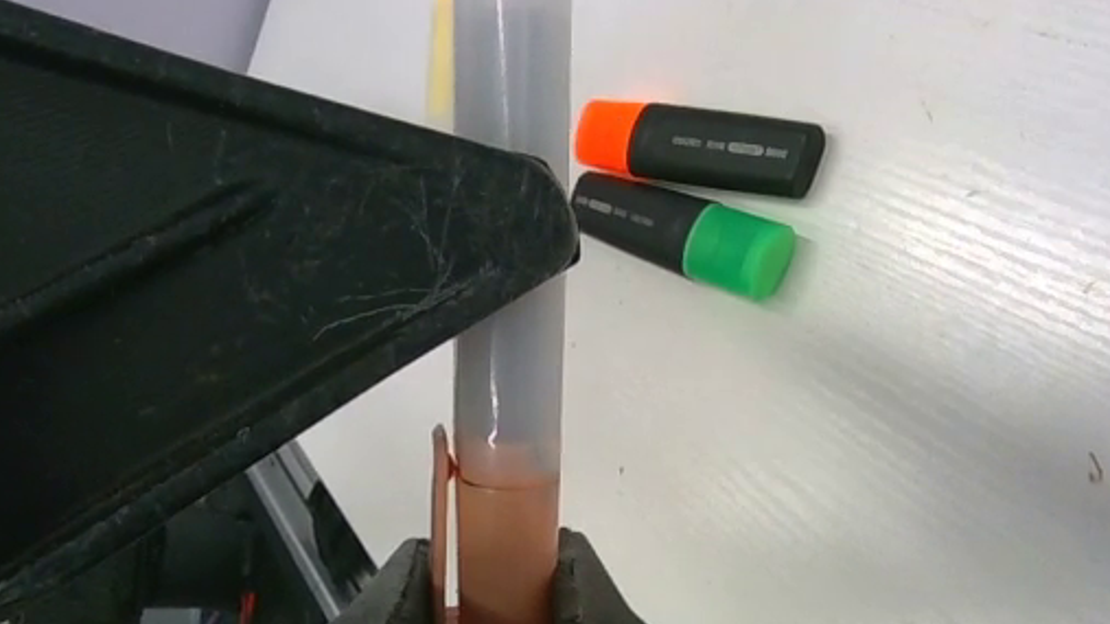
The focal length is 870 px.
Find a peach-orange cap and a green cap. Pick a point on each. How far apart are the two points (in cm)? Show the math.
Peach-orange cap: pixel (605, 119), depth ≈ 32.9 cm
Green cap: pixel (736, 250), depth ≈ 27.6 cm
Gap in the image plane ≈ 7.2 cm
Depth gap = 32.9 − 27.6 = 5.3 cm
Total distance = √(gap in the image plane² + depth gap²) = √(7.2² + 5.3²) = 8.9 cm
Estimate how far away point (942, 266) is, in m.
0.24
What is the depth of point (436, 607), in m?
0.12
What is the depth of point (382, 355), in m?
0.10
